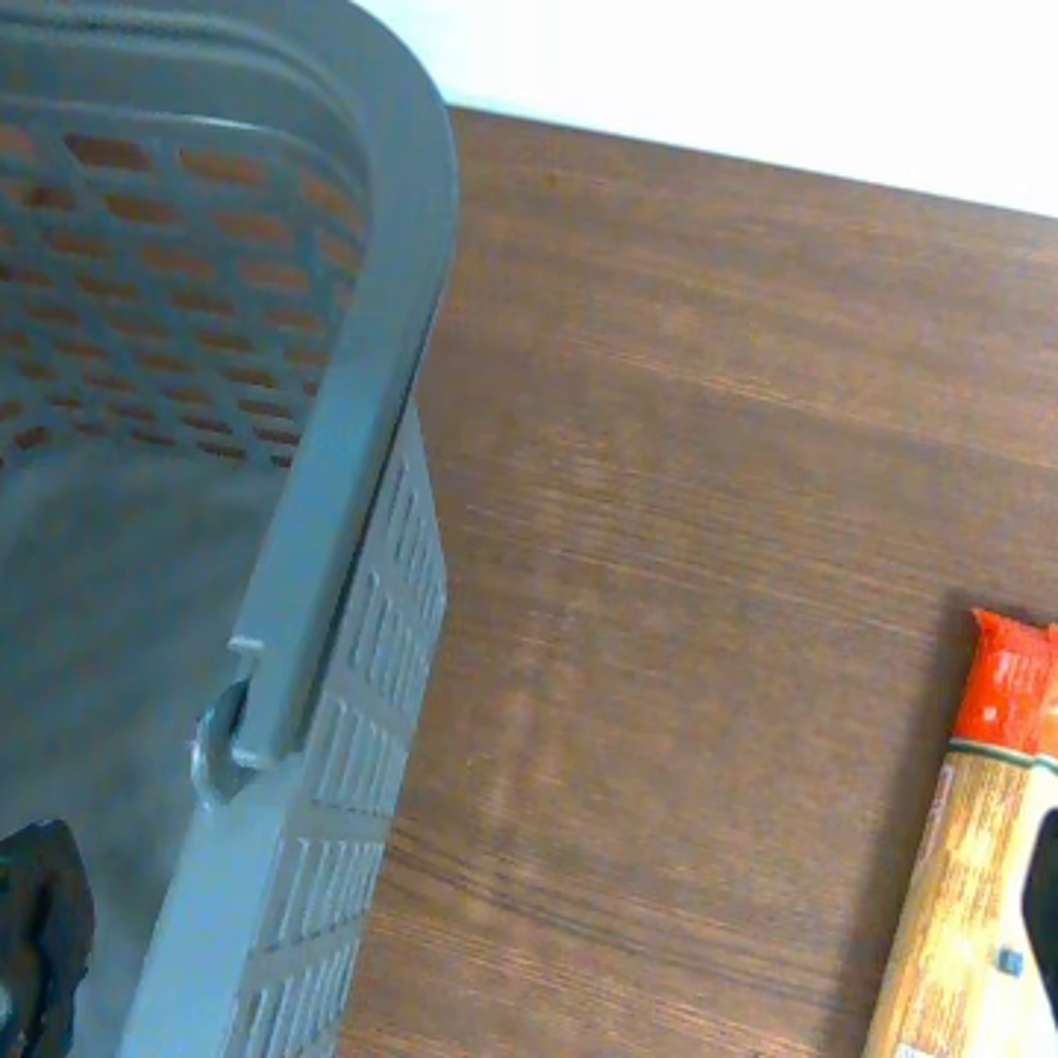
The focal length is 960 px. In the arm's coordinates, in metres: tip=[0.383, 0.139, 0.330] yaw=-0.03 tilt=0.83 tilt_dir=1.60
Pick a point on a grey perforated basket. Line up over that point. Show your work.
Grey perforated basket: at (36, 236)
Where the gripper would land: (619, 898)
Error right in the picture ≈ -0.188 m
Error up in the picture ≈ 0.202 m
Picture right, in the arm's axes = (cos(yaw), sin(yaw)) = (cos(-0.03), sin(-0.03)) = (1.000, -0.030)
Picture up, in the arm's axes = (-sin(yaw), cos(yaw)) = (0.030, 1.000)
Move = error right × picture right + error up × picture up = -0.188 × (1.000, -0.030) + 0.202 × (0.030, 1.000) = (-0.182, 0.208) m
New position = tip + move = (0.383, 0.139) + (-0.182, 0.208) = (0.201, 0.347) m
Distance to move = √((-0.182)² + 0.208²) = 0.276 m
Lined up to begin with (within 0.02 m)? 0.276 ≥ 0.02, so no
